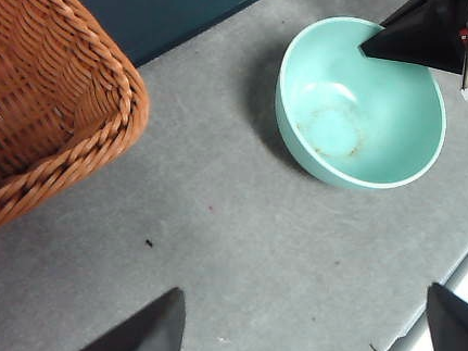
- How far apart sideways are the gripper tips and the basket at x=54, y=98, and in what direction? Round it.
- 0.15 m to the left
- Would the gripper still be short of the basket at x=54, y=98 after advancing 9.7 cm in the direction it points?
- yes
